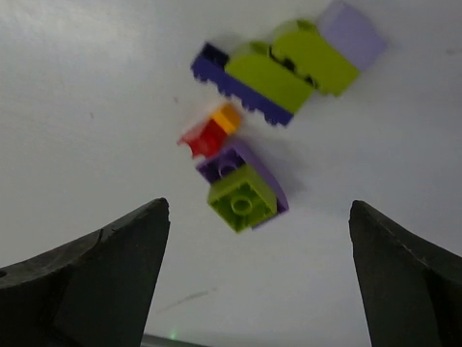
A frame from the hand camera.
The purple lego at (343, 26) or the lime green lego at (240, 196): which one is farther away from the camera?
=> Seen from the camera, of the purple lego at (343, 26) and the lime green lego at (240, 196) the further one is the lime green lego.
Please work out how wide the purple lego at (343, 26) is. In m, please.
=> Width-wise, the purple lego at (343, 26) comes in at 0.021 m.
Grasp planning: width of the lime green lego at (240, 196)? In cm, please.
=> A grasp on the lime green lego at (240, 196) requires a jaw opening of about 3.6 cm.
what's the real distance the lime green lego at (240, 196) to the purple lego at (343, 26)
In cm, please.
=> The segment joining the lime green lego at (240, 196) and the purple lego at (343, 26) has a length of 11.2 cm.
